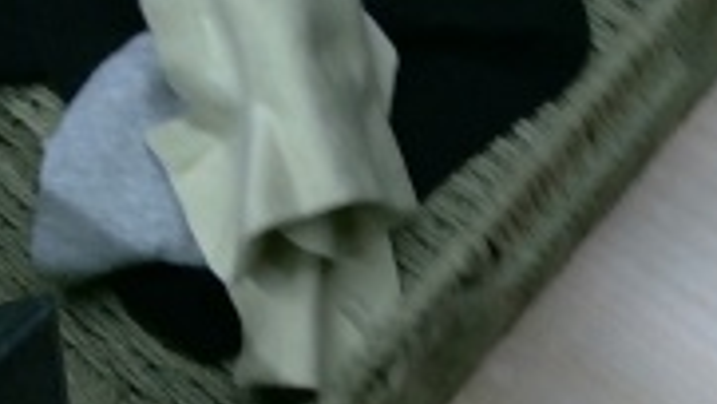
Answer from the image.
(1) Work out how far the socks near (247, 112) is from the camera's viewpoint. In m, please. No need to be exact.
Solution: around 0.26 m
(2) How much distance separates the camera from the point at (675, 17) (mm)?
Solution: around 177 mm
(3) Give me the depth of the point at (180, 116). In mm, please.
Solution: around 282 mm
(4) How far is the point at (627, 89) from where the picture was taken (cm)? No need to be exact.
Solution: around 18 cm
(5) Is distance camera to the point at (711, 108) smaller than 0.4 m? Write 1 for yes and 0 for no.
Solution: 1
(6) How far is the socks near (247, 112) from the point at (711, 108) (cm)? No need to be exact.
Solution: around 16 cm
